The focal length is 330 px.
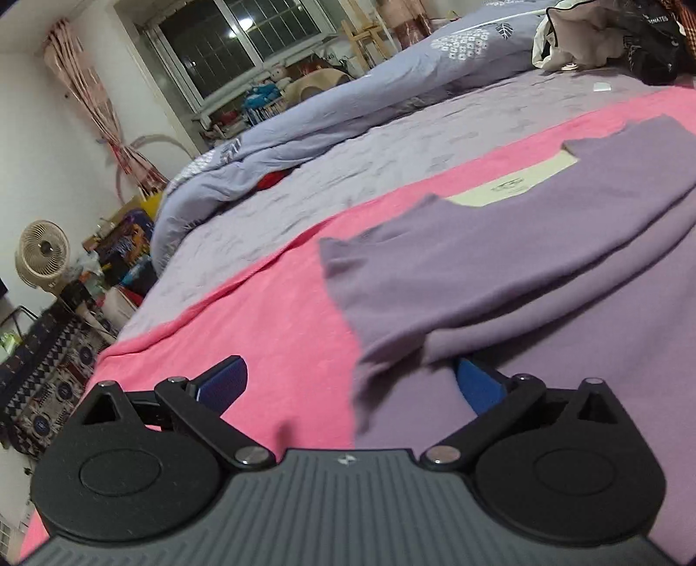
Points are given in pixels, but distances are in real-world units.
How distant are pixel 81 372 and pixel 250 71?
2633 millimetres

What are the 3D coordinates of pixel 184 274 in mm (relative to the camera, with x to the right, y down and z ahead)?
(-299, -19, 534)

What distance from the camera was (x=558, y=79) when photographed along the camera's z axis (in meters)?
0.549

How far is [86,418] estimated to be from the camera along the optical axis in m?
0.063

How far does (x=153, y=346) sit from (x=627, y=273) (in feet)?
1.451

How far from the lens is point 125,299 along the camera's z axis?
1329mm

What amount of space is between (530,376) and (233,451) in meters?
0.091

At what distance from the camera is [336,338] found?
0.201 m

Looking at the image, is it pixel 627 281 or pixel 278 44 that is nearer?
pixel 627 281

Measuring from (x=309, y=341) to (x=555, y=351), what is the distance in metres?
0.149

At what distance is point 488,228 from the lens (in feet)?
0.641

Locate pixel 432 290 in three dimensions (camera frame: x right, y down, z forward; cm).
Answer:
(4.3, 0.3, 16.6)

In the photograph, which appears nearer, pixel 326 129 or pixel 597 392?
pixel 597 392

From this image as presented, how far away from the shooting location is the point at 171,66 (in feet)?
6.872

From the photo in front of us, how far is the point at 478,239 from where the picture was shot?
18.9cm

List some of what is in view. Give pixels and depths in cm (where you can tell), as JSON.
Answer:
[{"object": "rolled blue-grey duvet", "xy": [348, 105], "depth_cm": 76.4}, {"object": "lilac sheet", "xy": [331, 174]}, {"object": "fan", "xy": [39, 253]}, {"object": "purple garment", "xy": [522, 270], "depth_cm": 14.7}, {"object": "pink blanket", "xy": [270, 331], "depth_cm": 24.5}]

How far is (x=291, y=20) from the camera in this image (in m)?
2.191

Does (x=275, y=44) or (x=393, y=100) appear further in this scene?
(x=275, y=44)
